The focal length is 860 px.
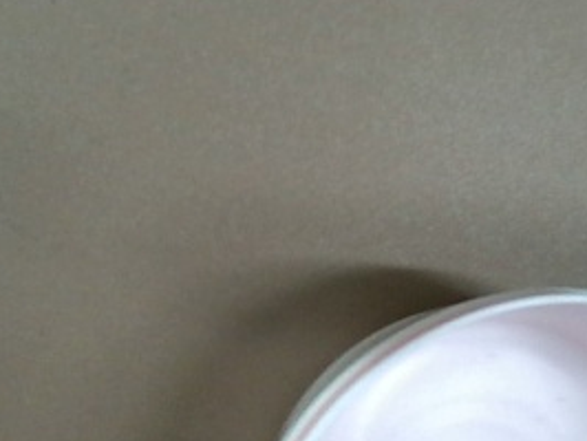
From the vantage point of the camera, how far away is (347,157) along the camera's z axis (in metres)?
0.194

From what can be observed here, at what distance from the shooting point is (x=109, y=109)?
0.186 metres

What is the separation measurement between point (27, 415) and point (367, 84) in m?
0.104

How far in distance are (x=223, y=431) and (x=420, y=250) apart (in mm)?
61

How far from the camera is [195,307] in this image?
0.190 meters

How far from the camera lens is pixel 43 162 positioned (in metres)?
0.185

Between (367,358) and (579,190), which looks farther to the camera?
(579,190)

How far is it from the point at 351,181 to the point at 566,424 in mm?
73

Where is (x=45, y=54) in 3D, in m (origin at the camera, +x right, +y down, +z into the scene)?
(-0.050, -0.033, 0.184)

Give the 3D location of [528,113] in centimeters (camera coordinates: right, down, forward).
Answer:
(5.4, -2.4, 19.9)

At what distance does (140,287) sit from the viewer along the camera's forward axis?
18.8 cm

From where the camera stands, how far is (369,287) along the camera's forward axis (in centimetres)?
19.5

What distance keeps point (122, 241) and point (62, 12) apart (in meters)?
0.048

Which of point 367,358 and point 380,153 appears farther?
point 380,153

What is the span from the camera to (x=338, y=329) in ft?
0.639

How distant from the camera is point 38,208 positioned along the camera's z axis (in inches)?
7.28

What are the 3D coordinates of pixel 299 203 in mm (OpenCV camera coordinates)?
(2, -3, 193)

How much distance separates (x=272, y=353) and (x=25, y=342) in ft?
0.174

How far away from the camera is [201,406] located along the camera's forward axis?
191 millimetres

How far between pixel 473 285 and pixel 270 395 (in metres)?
0.054
